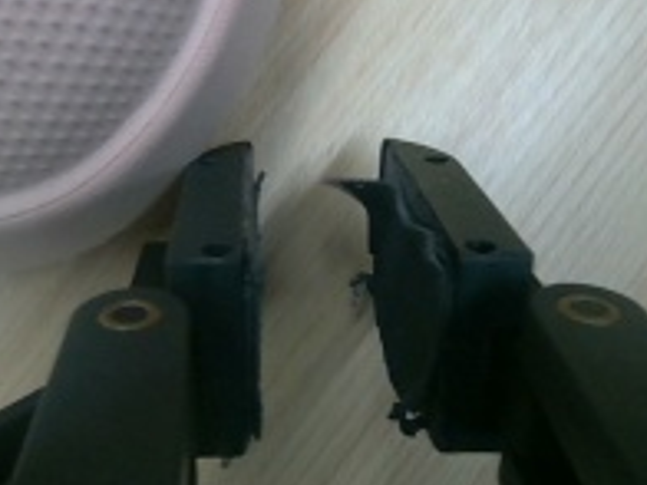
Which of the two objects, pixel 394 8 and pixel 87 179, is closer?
pixel 87 179

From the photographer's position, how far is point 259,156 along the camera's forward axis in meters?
0.110

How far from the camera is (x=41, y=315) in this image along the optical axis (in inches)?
4.23

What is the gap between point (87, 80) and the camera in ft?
0.284

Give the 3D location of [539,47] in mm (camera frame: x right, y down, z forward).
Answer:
(34, -31, 115)

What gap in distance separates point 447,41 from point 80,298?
7.0 cm

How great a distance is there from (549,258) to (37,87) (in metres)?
0.081

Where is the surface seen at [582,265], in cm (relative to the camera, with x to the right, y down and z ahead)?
(4.2, 0.4, 11.9)

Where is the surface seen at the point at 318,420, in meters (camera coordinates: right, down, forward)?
(-0.001, 0.028, 0.115)

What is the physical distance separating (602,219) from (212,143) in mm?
64

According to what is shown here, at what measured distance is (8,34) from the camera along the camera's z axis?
0.082m

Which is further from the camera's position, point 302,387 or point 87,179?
point 302,387

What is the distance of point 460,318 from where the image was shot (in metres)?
0.075

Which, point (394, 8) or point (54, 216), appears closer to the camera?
point (54, 216)

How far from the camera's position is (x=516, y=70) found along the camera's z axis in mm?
115

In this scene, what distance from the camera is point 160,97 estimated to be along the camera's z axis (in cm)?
9.1

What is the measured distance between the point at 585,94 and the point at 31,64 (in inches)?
3.31

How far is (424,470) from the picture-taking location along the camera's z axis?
0.118m

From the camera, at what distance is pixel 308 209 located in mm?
112
